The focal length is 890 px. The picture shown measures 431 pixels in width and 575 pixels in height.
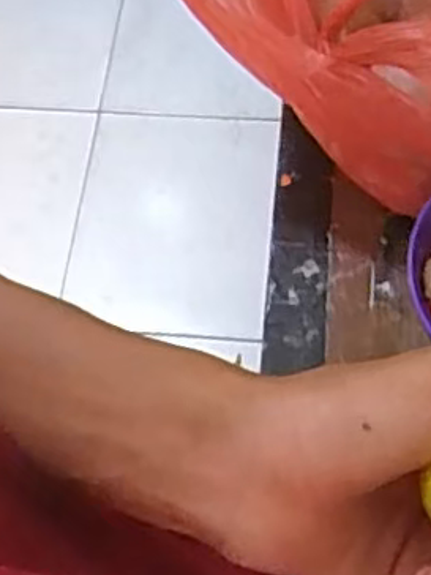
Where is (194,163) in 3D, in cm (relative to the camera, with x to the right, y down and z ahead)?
(-3.7, -22.6, 161.2)

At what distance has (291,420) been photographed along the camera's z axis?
0.279 m

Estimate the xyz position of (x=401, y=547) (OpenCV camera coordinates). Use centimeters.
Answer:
(6.1, 8.2, 30.5)

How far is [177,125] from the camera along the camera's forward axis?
1.586 metres

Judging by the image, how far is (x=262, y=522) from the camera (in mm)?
284

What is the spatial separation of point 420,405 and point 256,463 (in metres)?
0.052

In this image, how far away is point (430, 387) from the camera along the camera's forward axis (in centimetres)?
27.6

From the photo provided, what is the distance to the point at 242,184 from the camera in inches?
63.40

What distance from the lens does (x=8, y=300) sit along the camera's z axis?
0.320m

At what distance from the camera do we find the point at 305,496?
0.281m

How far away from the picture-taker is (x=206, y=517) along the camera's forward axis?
28.8 cm

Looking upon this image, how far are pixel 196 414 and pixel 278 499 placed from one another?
1.37 inches

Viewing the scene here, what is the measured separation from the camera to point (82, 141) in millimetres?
1628

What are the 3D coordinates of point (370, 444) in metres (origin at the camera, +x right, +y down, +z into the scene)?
(0.046, 0.045, 0.274)

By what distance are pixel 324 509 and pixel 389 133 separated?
12.34 inches
